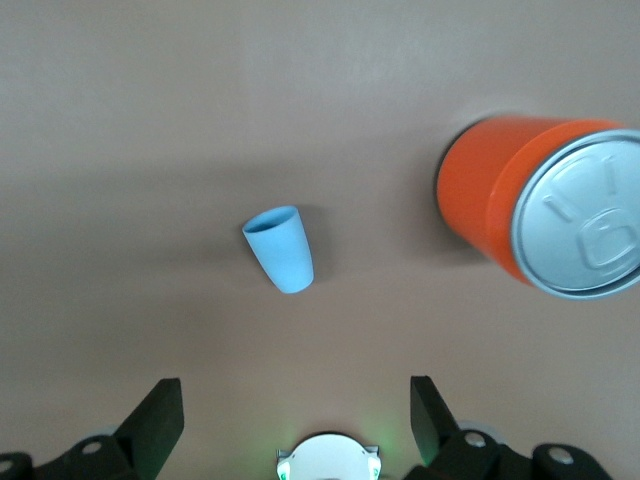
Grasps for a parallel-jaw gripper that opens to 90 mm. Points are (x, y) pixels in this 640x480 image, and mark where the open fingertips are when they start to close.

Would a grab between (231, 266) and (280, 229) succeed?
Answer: No

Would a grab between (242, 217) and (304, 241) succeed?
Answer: No

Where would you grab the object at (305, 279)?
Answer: [[247, 247], [300, 210]]

